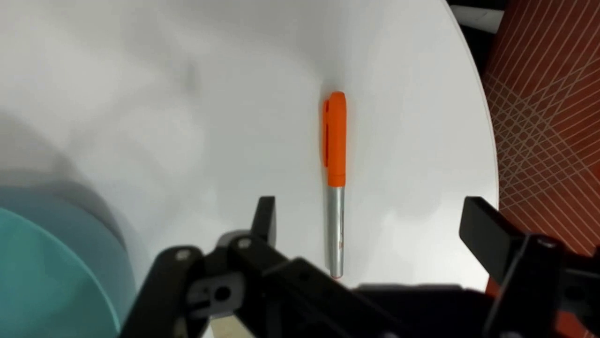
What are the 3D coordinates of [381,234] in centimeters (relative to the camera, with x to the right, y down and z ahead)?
(6.2, 5.1, 27.3)

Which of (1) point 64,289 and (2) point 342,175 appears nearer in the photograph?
(2) point 342,175

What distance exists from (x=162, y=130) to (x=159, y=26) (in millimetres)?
67

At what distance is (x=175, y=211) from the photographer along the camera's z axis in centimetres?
26.0

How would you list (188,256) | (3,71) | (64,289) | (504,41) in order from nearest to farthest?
(188,256) → (3,71) → (64,289) → (504,41)

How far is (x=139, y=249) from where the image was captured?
0.268 meters

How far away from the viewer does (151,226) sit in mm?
263

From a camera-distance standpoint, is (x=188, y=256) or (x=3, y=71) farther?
(x=3, y=71)

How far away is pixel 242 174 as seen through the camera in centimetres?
25.3

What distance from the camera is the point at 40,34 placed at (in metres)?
0.218

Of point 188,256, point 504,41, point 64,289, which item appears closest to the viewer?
point 188,256

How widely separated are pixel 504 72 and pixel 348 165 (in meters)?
0.459

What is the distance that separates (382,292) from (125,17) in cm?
22.3

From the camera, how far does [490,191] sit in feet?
0.866

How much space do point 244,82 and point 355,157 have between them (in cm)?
9.4

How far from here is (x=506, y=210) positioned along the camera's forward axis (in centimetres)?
59.4

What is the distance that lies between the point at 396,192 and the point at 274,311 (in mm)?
185

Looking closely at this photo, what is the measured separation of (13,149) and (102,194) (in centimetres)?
6.5

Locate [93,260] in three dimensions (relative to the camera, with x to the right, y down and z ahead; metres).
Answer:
(-0.120, 0.052, 0.197)

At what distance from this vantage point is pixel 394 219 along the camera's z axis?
0.270m

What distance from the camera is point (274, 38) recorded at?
224mm

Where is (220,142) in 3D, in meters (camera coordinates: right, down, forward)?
(-0.059, -0.020, 0.245)

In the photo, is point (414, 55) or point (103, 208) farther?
point (103, 208)
